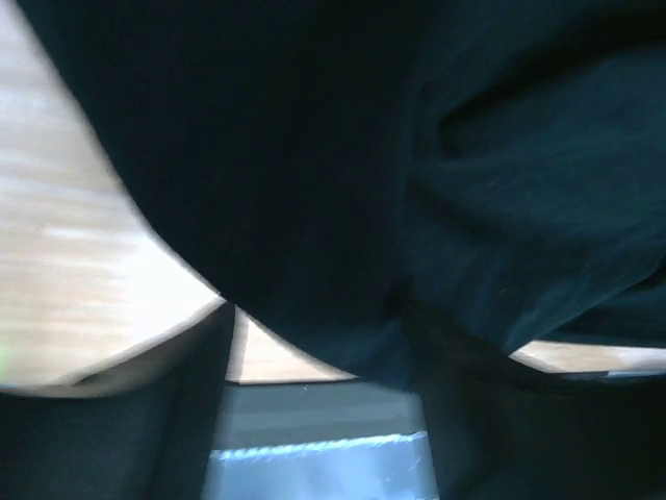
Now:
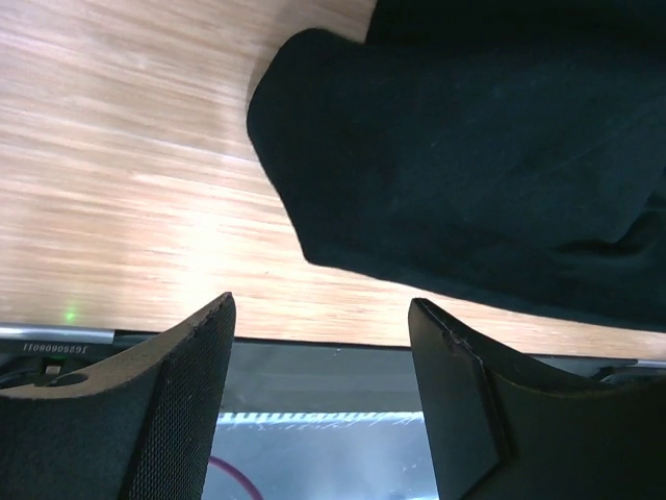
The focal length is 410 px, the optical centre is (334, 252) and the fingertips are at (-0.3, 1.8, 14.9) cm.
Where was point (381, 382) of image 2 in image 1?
[352, 413]
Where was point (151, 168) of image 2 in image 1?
[63, 223]
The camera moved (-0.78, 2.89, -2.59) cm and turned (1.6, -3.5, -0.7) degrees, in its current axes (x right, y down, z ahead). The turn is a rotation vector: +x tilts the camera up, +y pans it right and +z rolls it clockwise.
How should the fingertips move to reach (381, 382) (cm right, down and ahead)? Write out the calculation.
Match in image 1: (352, 413)
Lens distortion: small
Without the rotation = (352, 413) rotated by (-1.6, 3.5, 0.7) degrees = (375, 427)
Shift in y = 427 − 382 = 45 px
Pixels from centre = 427 − 252 = 175 px
Depth = (focal length × move down − pixels from centre × move ahead) / shift = (410 × 2.89 − 175 × (-2.59)) / 45 = (1184.9 − (-453.25)) / 45 = 1638.15 / 45 = 36.4 cm
Right of the camera = (x − centre x) × depth / focal length = (381 − 334) × 36.4 / 410 = 4.2 cm
Down from the camera = (y − centre y) × depth / focal length = (382 − 252) × 36.4 / 410 = 11.5 cm
Offset = (right, down, depth) − fingertips = (4.2, 11.5, 36.4) − (-0.3, 1.8, 14.9) = (4.5, 9.7, 21.5) cm
If I closed now, would that point be between the fingertips? no
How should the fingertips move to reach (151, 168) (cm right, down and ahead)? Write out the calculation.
Match in image 1: (63, 223)
Lens distortion: small
Without the rotation = (63, 223) rotated by (-1.6, 3.5, 0.7) degrees = (98, 232)
Shift in y = 232 − 168 = 64 px
Pixels from centre = 232 − 252 = -20 px
Depth = (focal length × move down − pixels from centre × move ahead) / shift = (410 × 2.89 − (-20) × (-2.59)) / 64 = (1184.9 − 51.8) / 64 = 1133.1 / 64 = 17.7 cm
Right of the camera = (x − centre x) × depth / focal length = (151 − 334) × 17.7 / 410 = -7.9 cm
Down from the camera = (y − centre y) × depth / focal length = (168 − 252) × 17.7 / 410 = -3.6 cm
Offset = (right, down, depth) − fingertips = (-7.9, -3.6, 17.7) − (-0.3, 1.8, 14.9) = (-7.6, -5.4, 2.8) cm
If I closed now, would that point be between the fingertips? no
